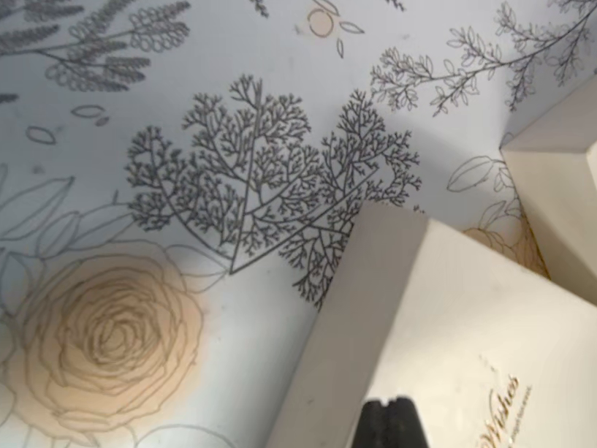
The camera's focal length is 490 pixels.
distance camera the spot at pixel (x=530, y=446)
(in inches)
Roughly 5.1 in.

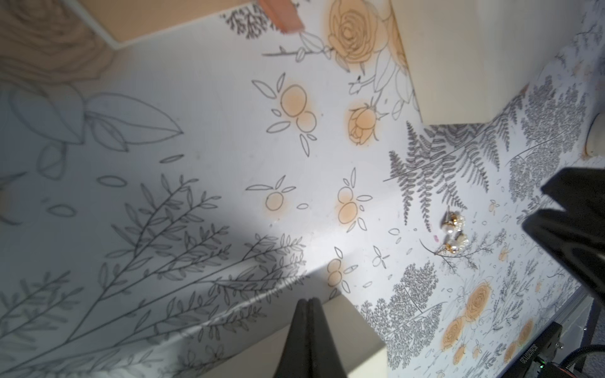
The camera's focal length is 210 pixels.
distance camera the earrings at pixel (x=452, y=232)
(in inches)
Roughly 6.2 in.

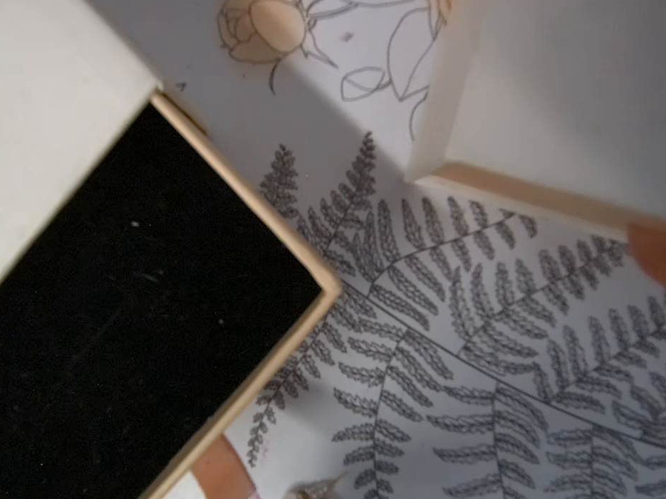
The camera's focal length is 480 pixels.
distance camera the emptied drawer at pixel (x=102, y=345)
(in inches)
Roughly 3.6 in.

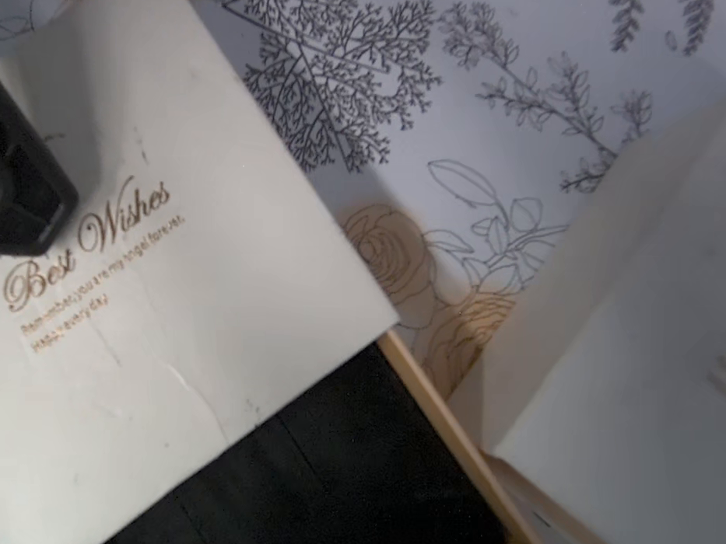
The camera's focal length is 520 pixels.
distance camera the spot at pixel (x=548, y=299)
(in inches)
Roughly 5.7 in.

